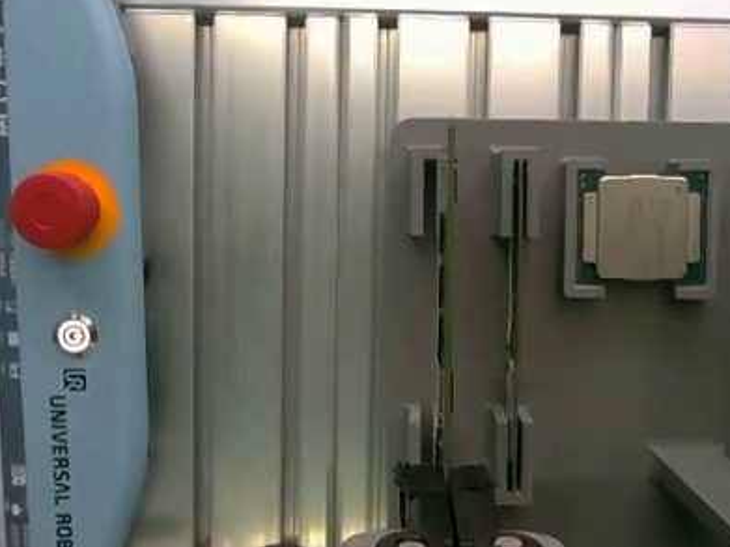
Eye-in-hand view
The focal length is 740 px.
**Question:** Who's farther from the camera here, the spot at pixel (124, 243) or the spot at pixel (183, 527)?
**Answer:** the spot at pixel (183, 527)

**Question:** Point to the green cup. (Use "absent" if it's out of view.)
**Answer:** absent

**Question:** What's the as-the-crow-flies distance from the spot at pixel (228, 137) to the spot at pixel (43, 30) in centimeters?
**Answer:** around 8.2 cm

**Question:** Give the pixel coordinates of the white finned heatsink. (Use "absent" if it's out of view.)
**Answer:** absent

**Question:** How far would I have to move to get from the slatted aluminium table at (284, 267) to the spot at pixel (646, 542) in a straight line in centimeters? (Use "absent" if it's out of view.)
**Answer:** around 20.2 cm

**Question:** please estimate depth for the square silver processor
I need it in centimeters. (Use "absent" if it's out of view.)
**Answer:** around 29.7 cm

